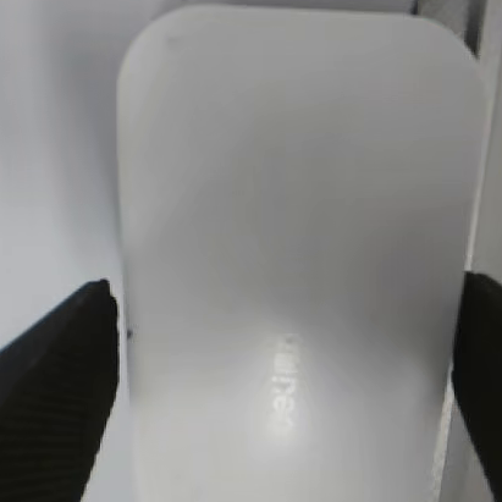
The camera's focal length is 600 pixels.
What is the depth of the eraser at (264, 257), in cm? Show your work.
Real span ≈ 6.3 cm
Endpoints: (122, 257), (464, 257)
Span in pixels = 464 − 122 = 342 px
Depth = focal length × real span / span in pixels = 600 × 6.3 / 342 = 11.1 cm
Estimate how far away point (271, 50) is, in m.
0.099
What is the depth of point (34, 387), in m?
0.083
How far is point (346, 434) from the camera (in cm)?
12.0
